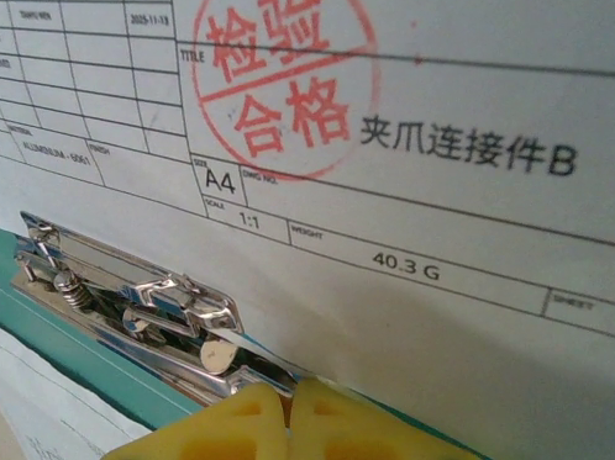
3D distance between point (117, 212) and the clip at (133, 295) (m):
0.02
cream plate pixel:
No cream plate visible
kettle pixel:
Not visible
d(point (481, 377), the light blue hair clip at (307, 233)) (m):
Light blue hair clip not found
